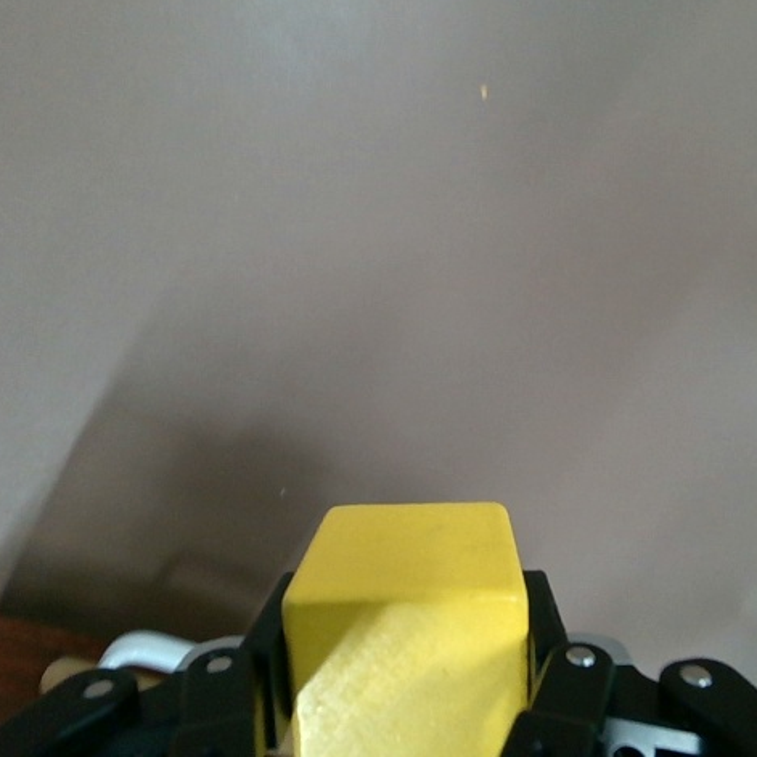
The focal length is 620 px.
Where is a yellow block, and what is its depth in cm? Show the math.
Location: (407, 627)
Edge pixels: (285, 630), (527, 630)
Apparent size = 527 - 285 = 242 px
Actual size: about 4.9 cm
Distance from the camera = focal length * actual size / apparent size = 620 * 4.9 / 242 = 12.6 cm
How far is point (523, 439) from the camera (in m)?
0.490
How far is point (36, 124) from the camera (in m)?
0.345
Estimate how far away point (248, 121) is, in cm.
37.0
